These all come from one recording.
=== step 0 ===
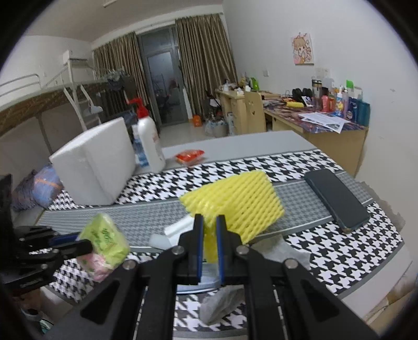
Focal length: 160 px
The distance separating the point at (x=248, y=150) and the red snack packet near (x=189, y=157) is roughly 0.16 meters.
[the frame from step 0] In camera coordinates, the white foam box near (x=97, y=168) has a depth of 0.28 meters.
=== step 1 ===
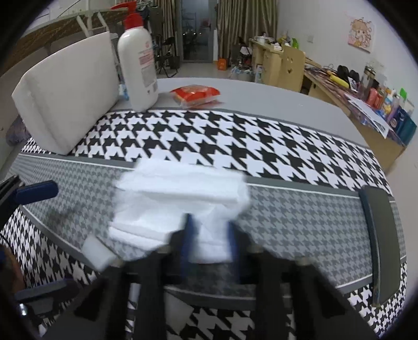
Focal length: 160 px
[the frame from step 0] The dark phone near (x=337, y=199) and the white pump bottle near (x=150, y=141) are 0.42 meters apart.
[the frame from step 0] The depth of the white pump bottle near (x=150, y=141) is 0.36 meters.
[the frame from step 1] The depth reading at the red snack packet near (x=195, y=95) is 0.22 meters.
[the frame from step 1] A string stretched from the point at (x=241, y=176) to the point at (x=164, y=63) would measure 3.38 meters.
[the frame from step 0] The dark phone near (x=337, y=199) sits 0.22 meters from the camera.
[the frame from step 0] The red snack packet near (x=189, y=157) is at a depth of 0.40 meters.
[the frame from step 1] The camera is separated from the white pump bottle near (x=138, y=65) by 0.17 meters.
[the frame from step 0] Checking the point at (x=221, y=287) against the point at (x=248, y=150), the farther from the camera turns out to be the point at (x=248, y=150).
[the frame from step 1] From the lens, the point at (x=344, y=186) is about 0.15 meters away.
